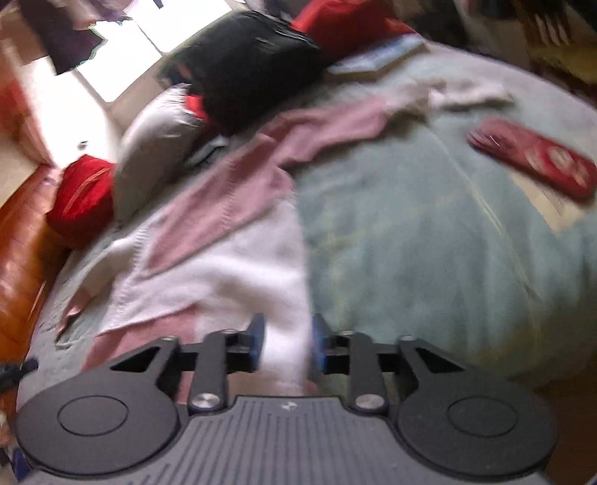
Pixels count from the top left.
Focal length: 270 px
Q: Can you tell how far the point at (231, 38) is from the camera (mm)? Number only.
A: 561
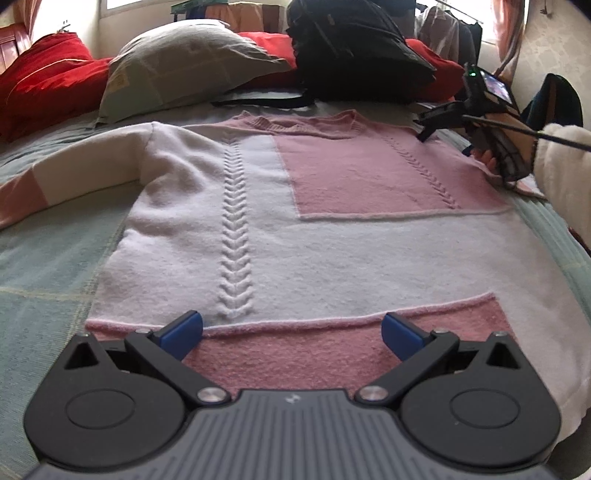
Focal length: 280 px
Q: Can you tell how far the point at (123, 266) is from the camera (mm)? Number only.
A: 167
